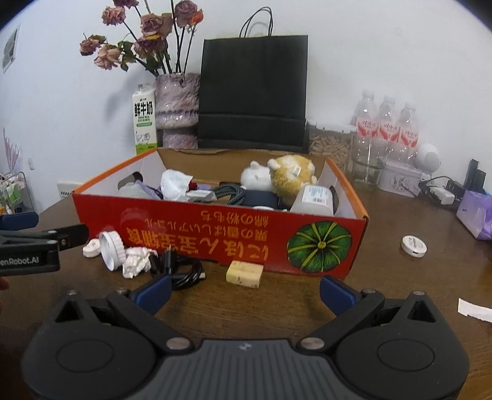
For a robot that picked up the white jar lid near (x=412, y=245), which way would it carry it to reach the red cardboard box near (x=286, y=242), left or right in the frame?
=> Left
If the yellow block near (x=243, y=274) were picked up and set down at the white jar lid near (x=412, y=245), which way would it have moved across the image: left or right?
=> Right
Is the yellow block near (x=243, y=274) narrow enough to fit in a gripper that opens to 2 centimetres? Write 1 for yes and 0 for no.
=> 0
